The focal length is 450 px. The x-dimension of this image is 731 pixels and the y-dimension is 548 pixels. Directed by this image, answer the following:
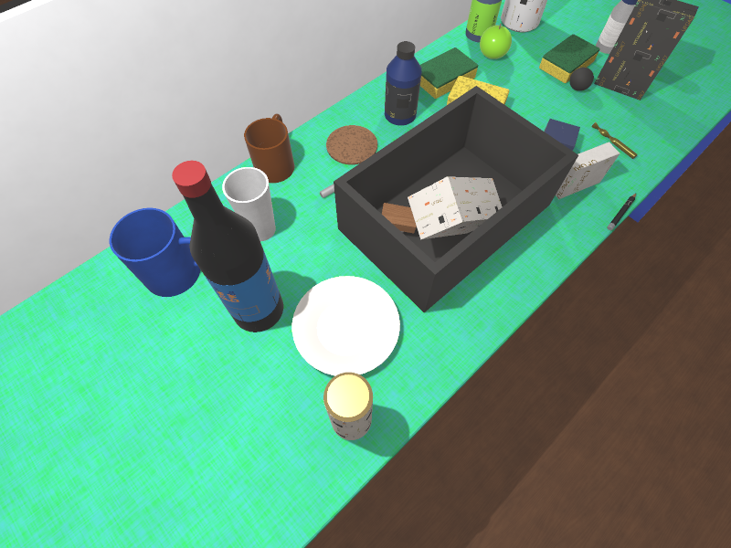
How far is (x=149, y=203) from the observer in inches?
39.89

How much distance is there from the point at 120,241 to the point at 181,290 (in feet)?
0.357

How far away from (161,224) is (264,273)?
0.709ft

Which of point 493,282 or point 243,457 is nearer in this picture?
point 243,457

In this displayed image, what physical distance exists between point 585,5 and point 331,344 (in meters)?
0.990

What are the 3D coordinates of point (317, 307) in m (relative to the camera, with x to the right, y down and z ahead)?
(-0.071, 0.049, 0.666)

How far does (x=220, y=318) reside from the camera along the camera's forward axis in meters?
0.667

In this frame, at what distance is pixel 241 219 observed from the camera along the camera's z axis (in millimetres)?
496

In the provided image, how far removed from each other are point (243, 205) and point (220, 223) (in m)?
0.177

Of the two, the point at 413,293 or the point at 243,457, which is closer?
the point at 243,457

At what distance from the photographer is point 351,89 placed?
4.079 feet

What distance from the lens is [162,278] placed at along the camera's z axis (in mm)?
636

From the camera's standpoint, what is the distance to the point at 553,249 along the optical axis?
2.374ft

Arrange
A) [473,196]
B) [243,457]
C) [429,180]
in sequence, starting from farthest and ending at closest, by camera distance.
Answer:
[429,180] > [473,196] > [243,457]

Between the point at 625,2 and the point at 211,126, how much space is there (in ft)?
2.865

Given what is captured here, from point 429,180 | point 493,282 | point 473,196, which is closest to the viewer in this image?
point 473,196

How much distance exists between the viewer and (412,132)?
0.682 meters

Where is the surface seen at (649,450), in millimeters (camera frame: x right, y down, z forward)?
(772, 481, 1229)

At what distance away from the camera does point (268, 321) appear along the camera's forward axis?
639mm

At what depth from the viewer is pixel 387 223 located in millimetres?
603

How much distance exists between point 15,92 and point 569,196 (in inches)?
35.52

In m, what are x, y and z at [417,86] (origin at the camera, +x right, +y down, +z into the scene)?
(0.090, -0.328, 0.789)
